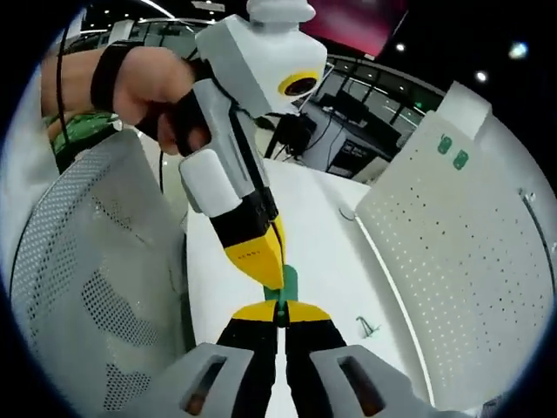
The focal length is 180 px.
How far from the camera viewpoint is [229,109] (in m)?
0.095

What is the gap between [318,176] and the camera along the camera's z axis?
0.574 m

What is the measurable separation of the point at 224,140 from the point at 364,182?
2851 millimetres

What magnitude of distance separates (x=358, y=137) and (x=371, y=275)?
82.85 inches

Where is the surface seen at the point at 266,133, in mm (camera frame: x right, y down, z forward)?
(-233, -1307, 2746)

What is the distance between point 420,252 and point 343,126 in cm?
214.0

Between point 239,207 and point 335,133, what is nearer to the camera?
point 239,207

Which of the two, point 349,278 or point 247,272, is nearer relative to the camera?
point 247,272

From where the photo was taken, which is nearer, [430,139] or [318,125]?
[430,139]

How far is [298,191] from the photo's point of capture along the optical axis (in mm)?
459

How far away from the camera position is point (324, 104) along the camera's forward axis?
2387 millimetres

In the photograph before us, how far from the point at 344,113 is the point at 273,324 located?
3.083m

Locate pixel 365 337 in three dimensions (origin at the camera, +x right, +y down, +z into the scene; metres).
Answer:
(0.149, 0.215, 0.245)

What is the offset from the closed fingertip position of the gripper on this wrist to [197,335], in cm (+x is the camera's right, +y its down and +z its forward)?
(-10.9, 8.5, 3.7)

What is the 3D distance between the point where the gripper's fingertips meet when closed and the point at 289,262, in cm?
17.3

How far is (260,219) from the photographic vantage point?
92mm

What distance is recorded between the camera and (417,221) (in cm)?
32.7

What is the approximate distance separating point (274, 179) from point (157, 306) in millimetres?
375

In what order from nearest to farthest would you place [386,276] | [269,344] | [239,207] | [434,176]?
[269,344] < [239,207] < [434,176] < [386,276]

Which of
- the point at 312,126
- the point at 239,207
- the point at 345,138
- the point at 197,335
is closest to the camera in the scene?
the point at 239,207

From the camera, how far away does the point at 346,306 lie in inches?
11.07

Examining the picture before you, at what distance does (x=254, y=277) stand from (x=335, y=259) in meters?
0.280

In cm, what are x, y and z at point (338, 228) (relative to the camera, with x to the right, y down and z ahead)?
(13.9, 3.2, 42.8)

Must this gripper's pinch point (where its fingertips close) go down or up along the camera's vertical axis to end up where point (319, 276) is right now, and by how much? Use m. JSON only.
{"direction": "down", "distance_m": 0.052}

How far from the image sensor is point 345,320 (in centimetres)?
25.8

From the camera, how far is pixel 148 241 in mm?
161

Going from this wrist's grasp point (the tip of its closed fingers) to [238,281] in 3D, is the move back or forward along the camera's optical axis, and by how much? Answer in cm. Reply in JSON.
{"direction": "forward", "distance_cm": 11.1}
